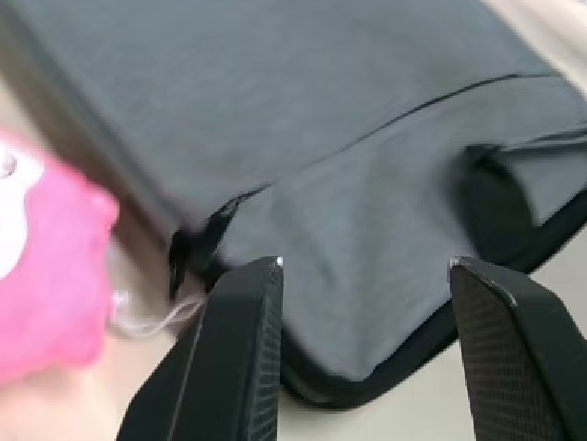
From where the picture was taken, the spot at (57, 50) is about 27.0 cm away.
A straight line from the spot at (288, 72) to the spot at (364, 286) would be 13.2 cm long.
The spot at (57, 50) and the spot at (395, 286) are 18.3 cm apart.
The photo places the spot at (68, 24) at a depth of 28.1 cm.
The distance of the spot at (33, 240) from the spot at (68, 24) is about 13.6 cm.
Between the spot at (33, 240) and the spot at (288, 72), the greater distance from the camera belongs to the spot at (288, 72).
